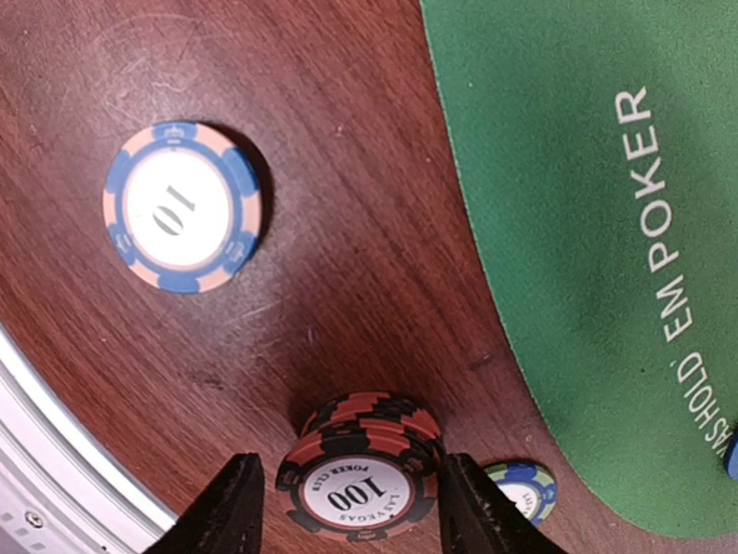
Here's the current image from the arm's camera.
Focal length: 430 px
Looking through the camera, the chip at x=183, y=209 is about 4 inches away.
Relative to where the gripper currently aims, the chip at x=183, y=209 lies 1 inch left and 2 inches up.
